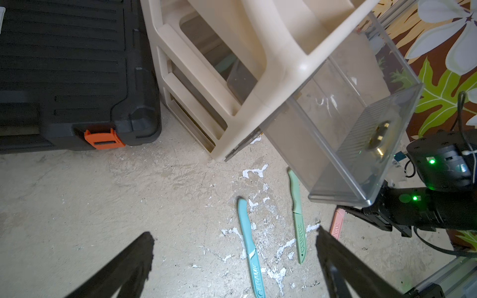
**Question:** How far ahead of the fingertips is the light blue knife located at (254, 264), measured along the gripper's pointing direction? [mm]
**Answer:** 111

**Question:** sideways move needed to align with the light blue knife located at (254, 264)? [mm]
**Answer:** 30 to the right

**Question:** Up-down offset from the TCP line to the light blue knife located at (254, 264), per the wrist camera? [mm]
**Answer:** 216 down

